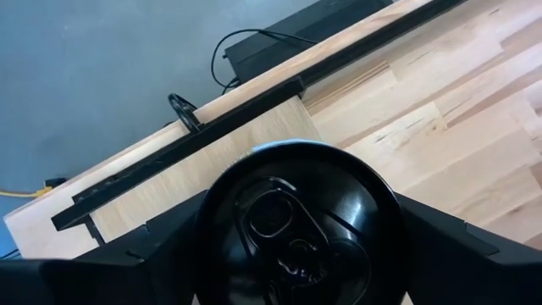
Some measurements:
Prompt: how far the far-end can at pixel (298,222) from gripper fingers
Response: Around 24mm.

